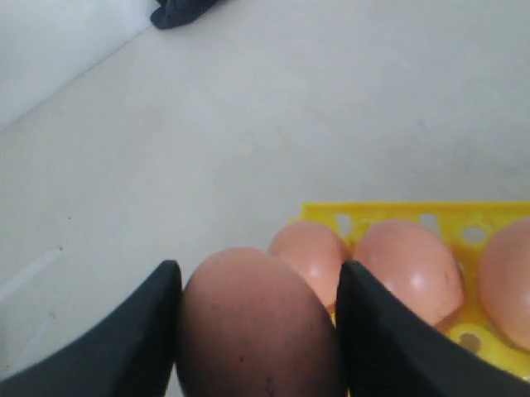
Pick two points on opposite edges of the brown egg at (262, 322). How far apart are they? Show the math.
Actual span ≈ 3.7 cm
Opposite edges: (177, 322), (331, 322)
Span in the image = 331 - 177 = 154 px
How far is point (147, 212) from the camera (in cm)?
37.7
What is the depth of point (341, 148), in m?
0.322
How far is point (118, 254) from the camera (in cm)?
35.6
